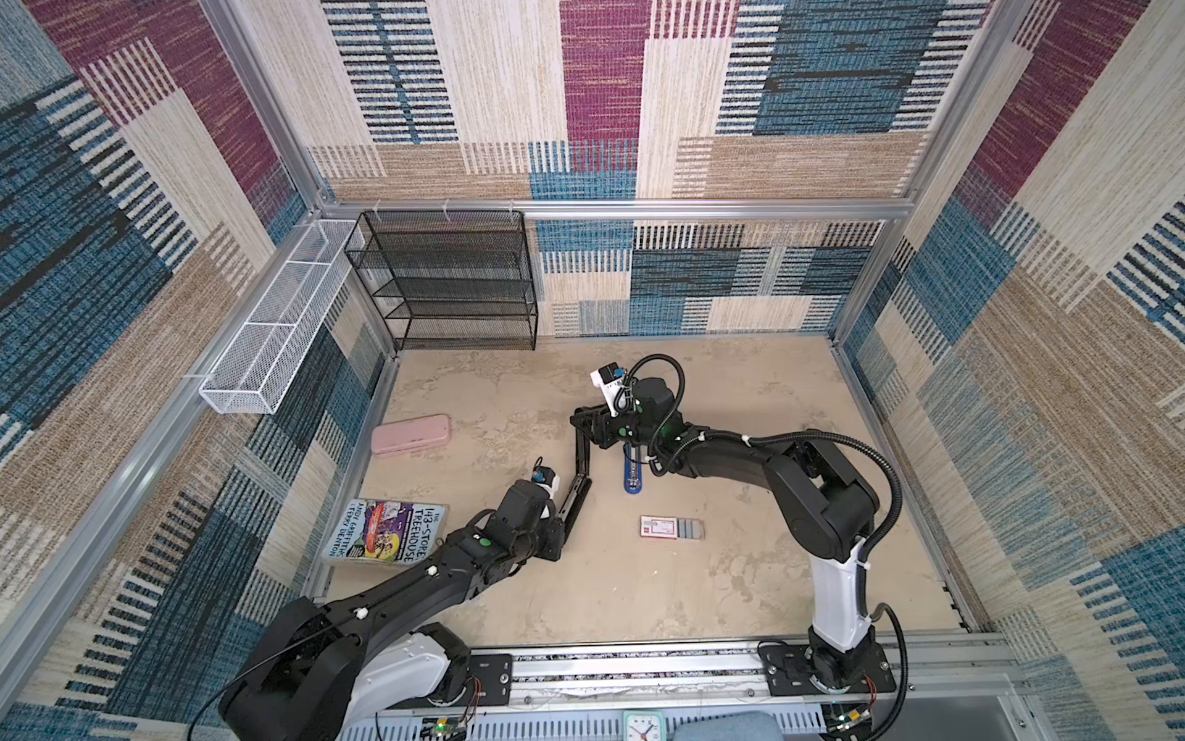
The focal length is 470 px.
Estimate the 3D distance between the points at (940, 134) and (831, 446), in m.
0.714
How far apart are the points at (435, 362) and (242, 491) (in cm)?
52.9
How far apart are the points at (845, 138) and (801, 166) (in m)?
0.086
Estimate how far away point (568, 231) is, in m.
1.043
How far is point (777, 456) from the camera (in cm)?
56.4
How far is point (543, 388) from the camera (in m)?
1.147
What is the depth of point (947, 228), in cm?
89.6
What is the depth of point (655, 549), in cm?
89.1
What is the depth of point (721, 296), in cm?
120.1
